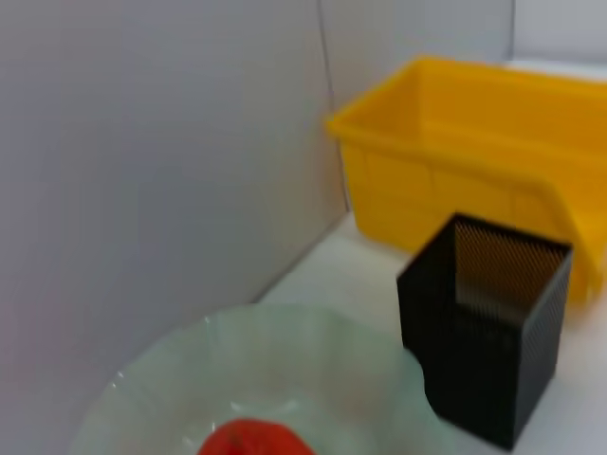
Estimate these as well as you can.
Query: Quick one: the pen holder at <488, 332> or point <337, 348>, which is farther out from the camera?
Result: Point <337, 348>
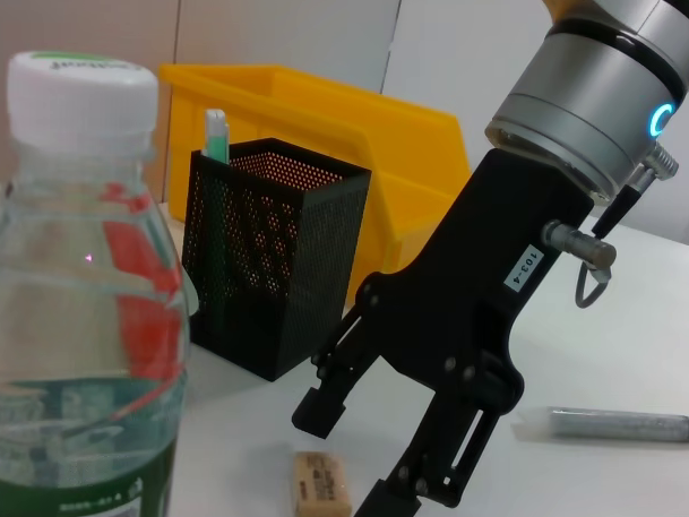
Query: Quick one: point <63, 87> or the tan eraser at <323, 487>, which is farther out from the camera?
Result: The tan eraser at <323, 487>
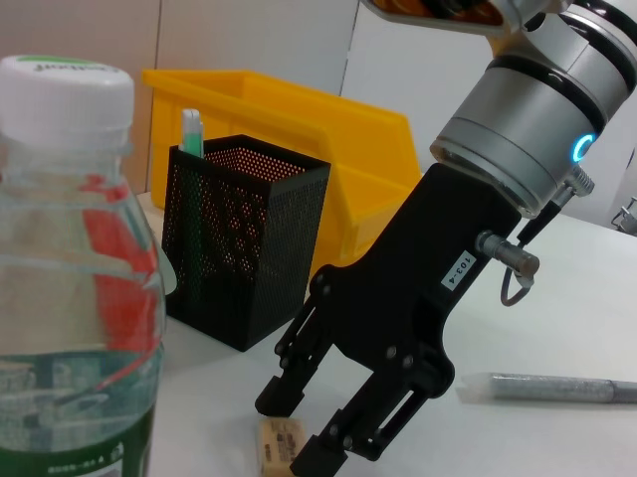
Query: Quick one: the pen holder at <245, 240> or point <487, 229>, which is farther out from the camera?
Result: The pen holder at <245, 240>
